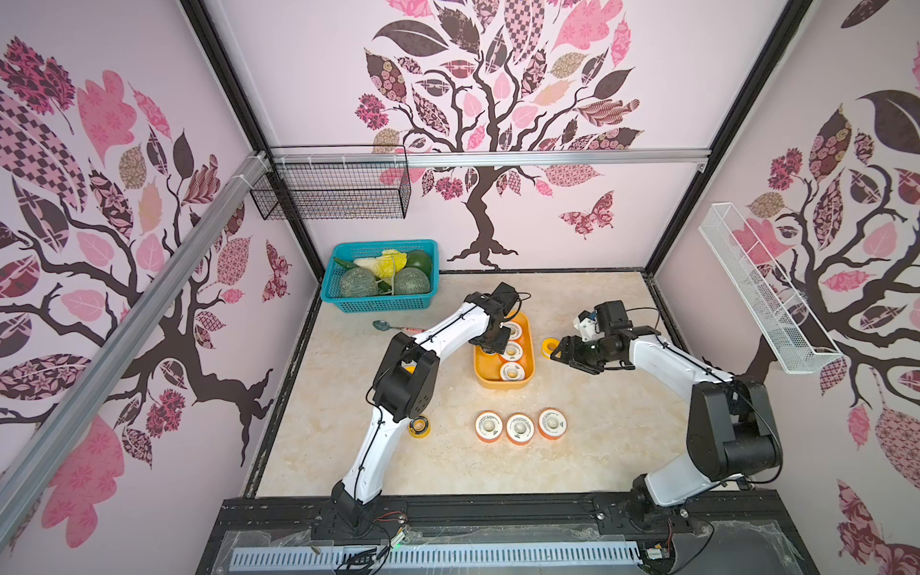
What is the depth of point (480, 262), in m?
1.25
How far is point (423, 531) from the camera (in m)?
0.74
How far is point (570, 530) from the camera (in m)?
0.74
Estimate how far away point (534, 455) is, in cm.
84.0
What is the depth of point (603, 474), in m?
0.82
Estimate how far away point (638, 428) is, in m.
0.89
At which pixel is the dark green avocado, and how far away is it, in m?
(415, 258), 1.149 m
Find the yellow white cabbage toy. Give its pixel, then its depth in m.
(385, 266), 1.128 m
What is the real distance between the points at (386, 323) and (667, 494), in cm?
81.4
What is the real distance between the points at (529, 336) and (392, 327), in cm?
42.5
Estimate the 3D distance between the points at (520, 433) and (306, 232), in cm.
89.6
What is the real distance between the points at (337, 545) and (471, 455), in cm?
33.4
